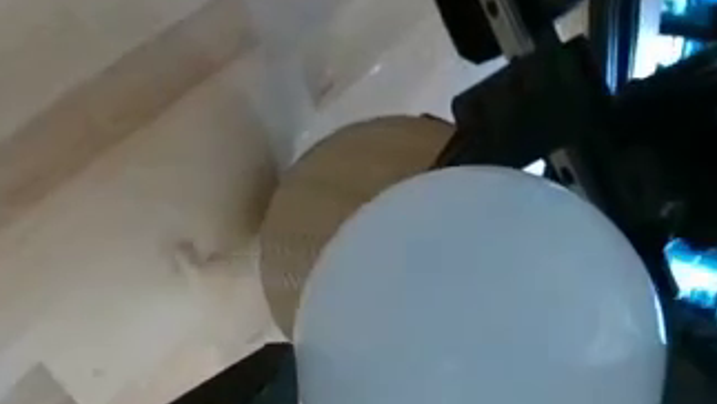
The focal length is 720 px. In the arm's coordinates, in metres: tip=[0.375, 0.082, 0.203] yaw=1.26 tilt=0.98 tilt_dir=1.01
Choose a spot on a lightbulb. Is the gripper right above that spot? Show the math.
Lightbulb: pixel (478, 351)
Where the gripper would land: (488, 372)
Offset right in the picture ≈ -0.006 m
Offset up in the picture ≈ 0.009 m
Picture right, in the arm's axes = (cos(yaw), sin(yaw)) = (cos(1.26), sin(1.26)) = (0.306, 0.952)
Picture up, in the arm's axes = (-sin(yaw), cos(yaw)) = (-0.952, 0.306)
Move = offset right * picture right + offset up * picture up = -0.006 * (0.306, 0.952) + 0.009 * (-0.952, 0.306) = (-0.010, -0.003) m
Goal = tip + move = (0.375, 0.082) + (-0.010, -0.003) = (0.365, 0.079) m
Distance to move = sqrt((-0.010)^2 + (-0.003)^2) = 0.010 m
Lined up (within 0.02 m)? 0.010 < 0.02, so yes
